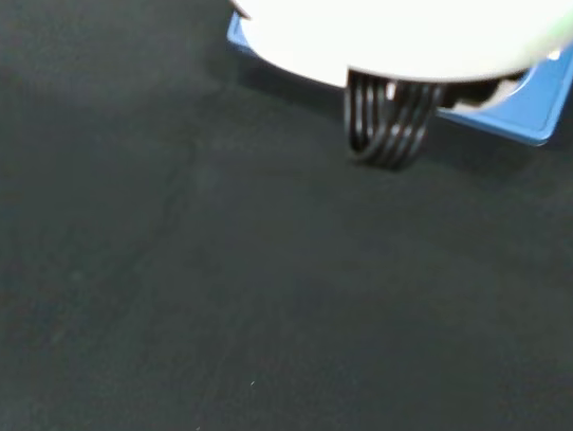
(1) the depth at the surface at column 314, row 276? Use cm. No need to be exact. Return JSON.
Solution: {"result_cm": 29}
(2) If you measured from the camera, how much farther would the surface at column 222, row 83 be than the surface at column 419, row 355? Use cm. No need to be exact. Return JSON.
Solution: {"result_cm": 6}
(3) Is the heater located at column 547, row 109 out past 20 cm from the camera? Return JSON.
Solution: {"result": true}
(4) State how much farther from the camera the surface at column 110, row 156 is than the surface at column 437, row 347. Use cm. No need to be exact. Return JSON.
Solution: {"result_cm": 5}
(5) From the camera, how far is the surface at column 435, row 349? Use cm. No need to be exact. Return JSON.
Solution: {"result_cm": 27}
